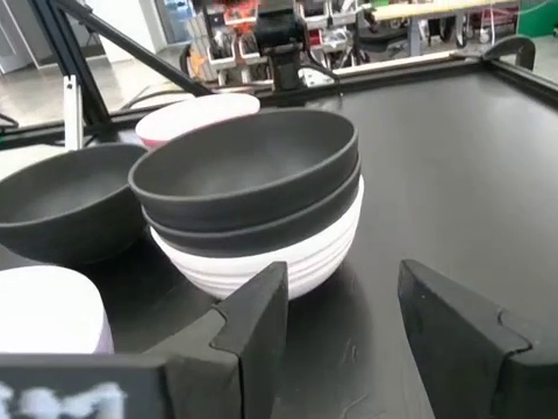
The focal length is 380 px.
If this photo were cropped to just its left half, would most of the white plastic bowl at (21, 310) survive the crop?
A) yes
B) no
A

Would rotating the camera to the right push the white plastic bowl at (21, 310) further from the centre of view?
A) no
B) yes
B

